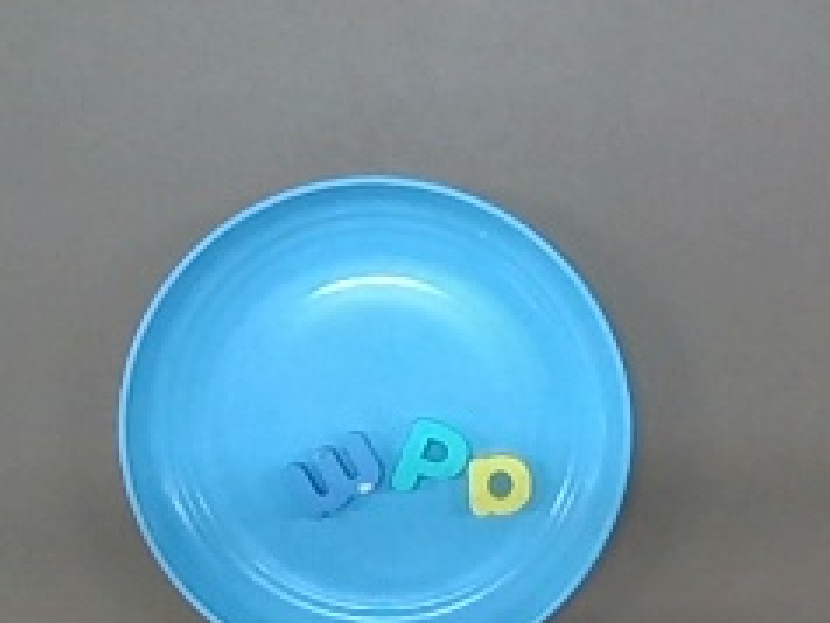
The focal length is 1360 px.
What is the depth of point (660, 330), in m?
0.546
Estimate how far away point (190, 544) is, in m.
0.534
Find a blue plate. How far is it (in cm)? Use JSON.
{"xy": [376, 386], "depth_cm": 54.1}
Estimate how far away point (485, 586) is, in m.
0.544
